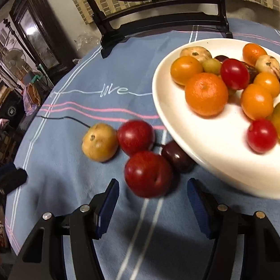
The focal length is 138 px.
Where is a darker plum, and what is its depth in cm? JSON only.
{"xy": [177, 155], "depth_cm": 11.4}
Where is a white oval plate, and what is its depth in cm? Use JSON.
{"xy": [212, 143], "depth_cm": 11.9}
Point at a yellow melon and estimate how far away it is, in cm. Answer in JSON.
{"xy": [100, 142], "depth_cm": 13.8}
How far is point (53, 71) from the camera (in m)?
1.11
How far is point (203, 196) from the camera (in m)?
0.08
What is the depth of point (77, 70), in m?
0.31
